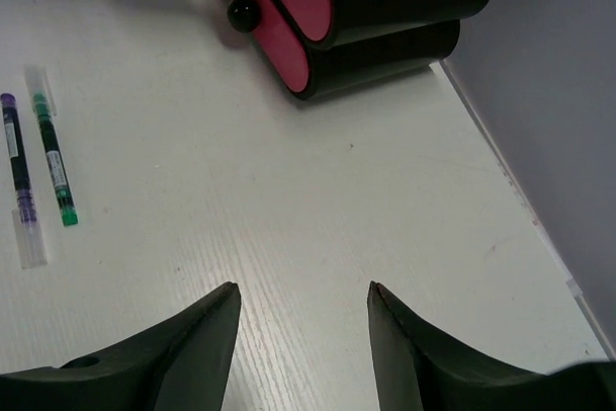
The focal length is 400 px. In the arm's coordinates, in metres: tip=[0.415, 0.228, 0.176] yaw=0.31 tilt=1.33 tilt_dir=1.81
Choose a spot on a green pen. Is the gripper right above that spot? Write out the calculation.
Green pen: pixel (34, 75)
Spot straight below the gripper: (244, 358)
Error right in the picture ≈ -0.192 m
Error up in the picture ≈ 0.212 m
Picture right, in the arm's axes = (cos(yaw), sin(yaw)) = (cos(0.31), sin(0.31)) = (0.952, 0.305)
Picture up, in the arm's axes = (-sin(yaw), cos(yaw)) = (-0.305, 0.952)
Move = error right × picture right + error up × picture up = -0.192 × (0.952, 0.305) + 0.212 × (-0.305, 0.952) = (-0.247, 0.143) m
New position = tip + move = (0.415, 0.228) + (-0.247, 0.143) = (0.168, 0.371) m
Distance to move = √((-0.247)² + 0.143²) = 0.285 m
Lined up (within 0.02 m)? 0.285 ≥ 0.02, so no
